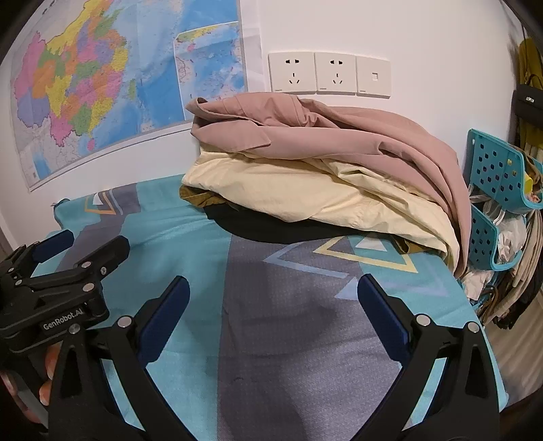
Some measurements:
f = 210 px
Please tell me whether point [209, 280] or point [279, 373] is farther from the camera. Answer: point [209, 280]
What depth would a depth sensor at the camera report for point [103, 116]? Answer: 32.5 centimetres
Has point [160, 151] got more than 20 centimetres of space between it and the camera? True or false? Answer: true
